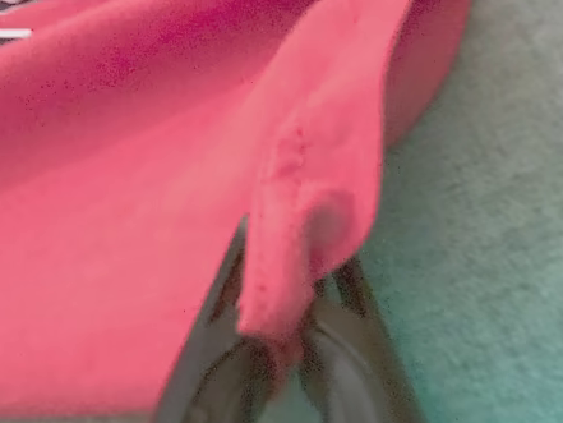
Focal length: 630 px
At what distance from the camera does the surface at (26, 326) appear? Answer in metres.
0.118

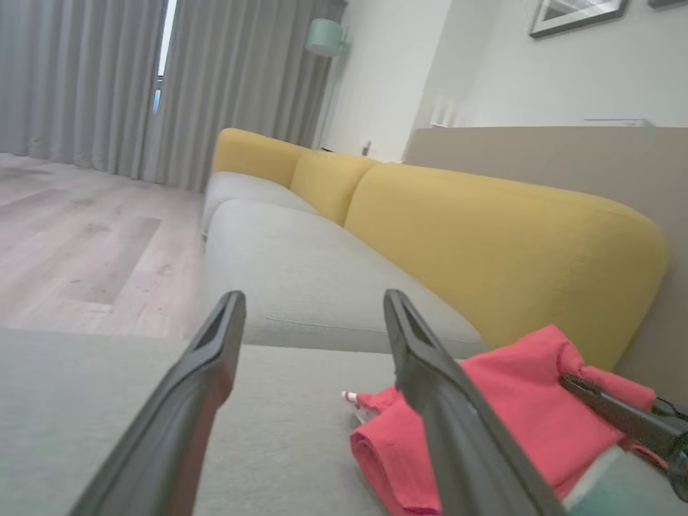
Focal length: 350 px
At what distance from the camera does the surface at (598, 494) appear? Answer in metres.
0.299

